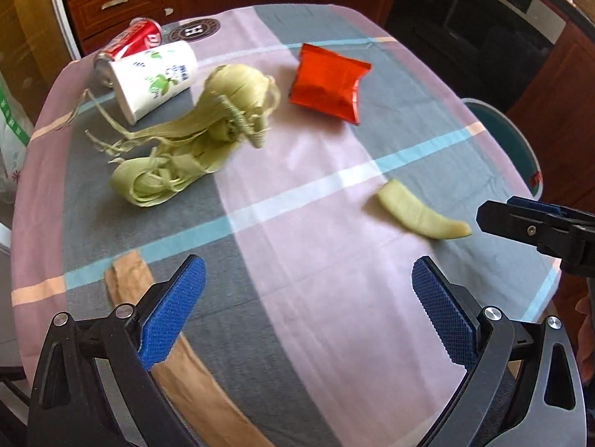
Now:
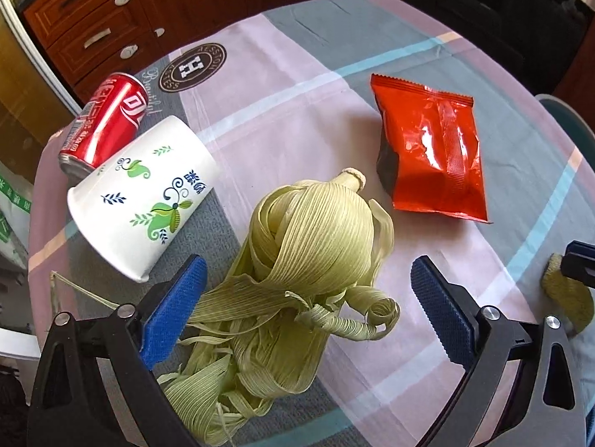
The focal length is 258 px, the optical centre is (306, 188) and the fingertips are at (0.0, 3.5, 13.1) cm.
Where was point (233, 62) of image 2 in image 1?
[222, 32]
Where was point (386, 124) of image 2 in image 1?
[298, 65]
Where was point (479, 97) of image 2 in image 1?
[387, 73]
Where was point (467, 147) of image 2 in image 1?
[347, 81]
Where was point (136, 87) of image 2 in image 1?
[157, 30]
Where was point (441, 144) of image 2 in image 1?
[329, 77]
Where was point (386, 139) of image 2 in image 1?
[297, 73]
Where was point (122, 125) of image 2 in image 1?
[142, 49]
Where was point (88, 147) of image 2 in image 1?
[118, 53]
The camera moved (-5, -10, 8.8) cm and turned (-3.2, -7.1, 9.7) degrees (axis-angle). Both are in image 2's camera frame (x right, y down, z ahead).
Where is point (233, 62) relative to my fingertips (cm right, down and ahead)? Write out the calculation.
In image 1: (222, 32)
Lens distortion: too large to triangulate
Depth ≈ 23.2 cm
Right of the camera ≈ -7.4 cm
Down from the camera ≈ -12.7 cm
From the fingertips = (right, down, depth) − fingertips = (-7.4, -12.7, 23.2) − (0.0, 3.5, 13.1) = (-7.4, -16.2, 10.1) cm
Between the fingers? no
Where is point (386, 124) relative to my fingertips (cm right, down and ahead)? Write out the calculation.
In image 1: (298, 65)
Lens distortion: too large to triangulate
Depth ≈ 15.0 cm
Right of the camera ≈ 4.9 cm
Down from the camera ≈ -3.9 cm
From the fingertips = (right, down, depth) − fingertips = (4.9, -3.9, 15.0) − (0.0, 3.5, 13.1) = (4.9, -7.4, 1.9) cm
Between the fingers? no
